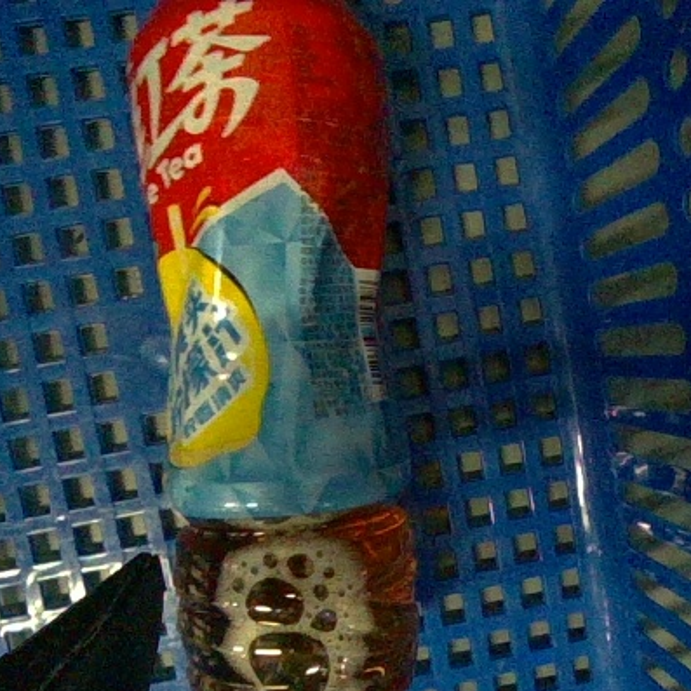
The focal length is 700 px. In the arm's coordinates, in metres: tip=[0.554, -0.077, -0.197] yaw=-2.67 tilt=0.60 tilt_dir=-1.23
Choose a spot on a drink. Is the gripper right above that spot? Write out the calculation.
Drink: at (258, 96)
Where the gripper would land: (392, 538)
Error right in the picture ≈ -0.033 m
Error up in the picture ≈ 0.096 m
Picture right, in the arm's axes = (cos(yaw), sin(yaw)) = (cos(-2.67), sin(-2.67)) = (-0.891, -0.454)
Picture up, in the arm's axes = (-sin(yaw), cos(yaw)) = (0.454, -0.891)
Move = error right * picture right + error up * picture up = -0.033 * (-0.891, -0.454) + 0.096 * (0.454, -0.891) = (0.073, -0.071) m
Goal = tip + move = (0.554, -0.077) + (0.073, -0.071) = (0.627, -0.148) m
Length of the move = sqrt(0.073^2 + (-0.071)^2) = 0.102 m
Lined up (within 0.02 m)? 0.102 >= 0.02, so no
